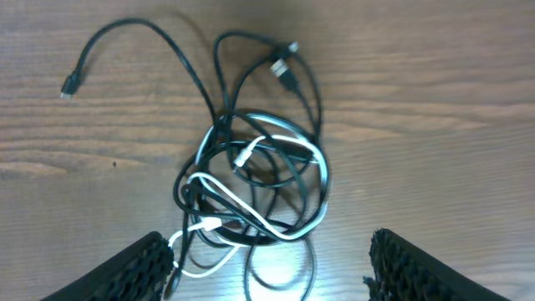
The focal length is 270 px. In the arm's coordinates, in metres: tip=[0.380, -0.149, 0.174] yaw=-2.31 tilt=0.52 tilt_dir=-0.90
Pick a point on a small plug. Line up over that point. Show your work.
Small plug: pixel (71, 84)
Where the gripper would land: (252, 194)
Error right in the picture ~ -0.177 m
Error up in the picture ~ 0.105 m
Picture right, in the arm's axes = (cos(yaw), sin(yaw)) = (cos(-2.31), sin(-2.31)) = (-0.674, -0.739)
Picture up, in the arm's axes = (-sin(yaw), cos(yaw)) = (0.739, -0.674)
Move = error right * picture right + error up * picture up = -0.177 * (-0.674, -0.739) + 0.105 * (0.739, -0.674) = (0.197, 0.060) m
Goal = tip + move = (0.380, -0.149) + (0.197, 0.060) = (0.577, -0.089) m
Distance to move = sqrt(0.197**2 + 0.060**2) = 0.206 m
Lined up before moving (within 0.02 m)? 0.206 >= 0.02, so no
